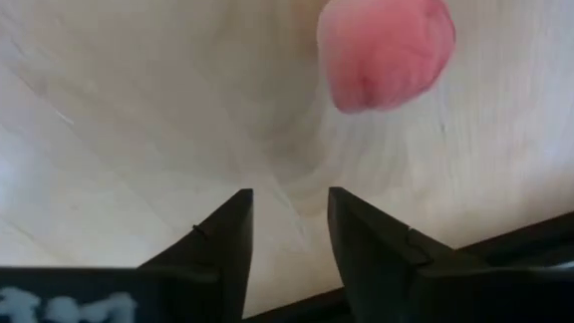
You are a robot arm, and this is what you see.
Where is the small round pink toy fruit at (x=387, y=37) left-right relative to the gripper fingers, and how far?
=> Right 0.017 m
